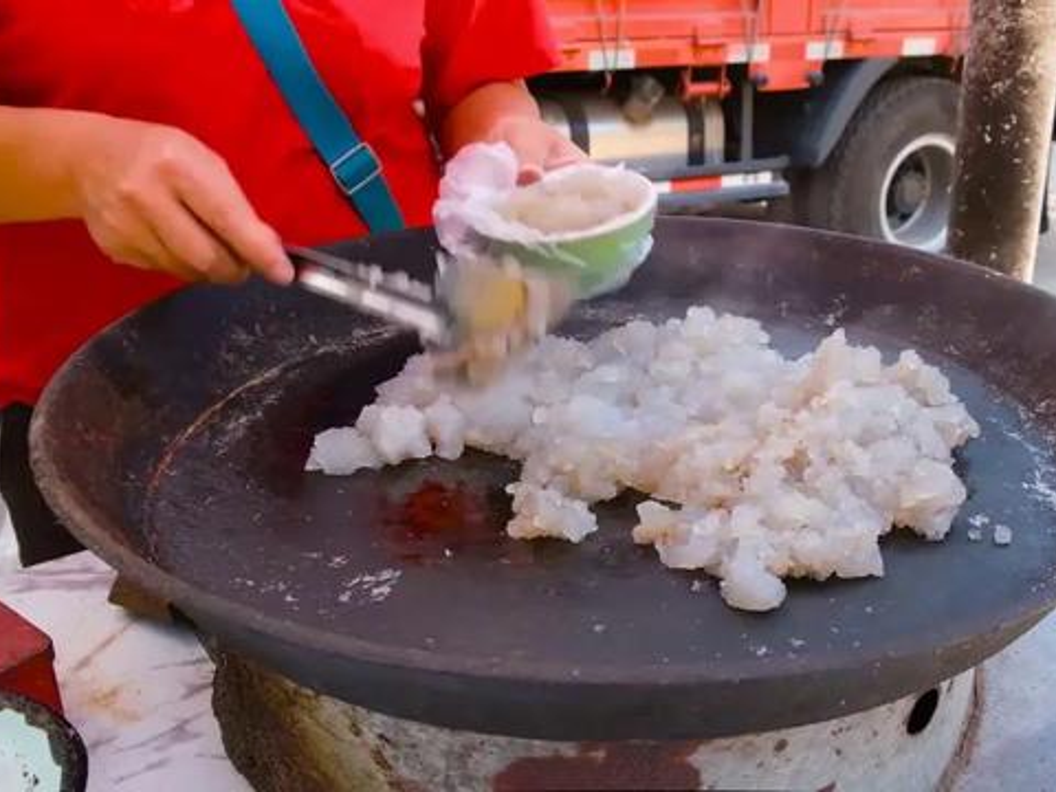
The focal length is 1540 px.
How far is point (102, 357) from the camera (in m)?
0.90
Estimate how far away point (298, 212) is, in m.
1.02
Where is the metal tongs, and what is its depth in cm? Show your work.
Position in the image: (375, 293)
Edge pixels: (284, 249), (452, 326)
Size in pixels = √((452 - 284)² + (326 - 249)²) = 185 px
True size ≈ 10.2 cm
Depth = focal length · true size / size in pixels = 1540 · 10.2 / 185 = 84.9 cm
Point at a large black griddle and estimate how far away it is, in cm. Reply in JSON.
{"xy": [597, 606], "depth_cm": 79.5}
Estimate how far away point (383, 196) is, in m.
1.05
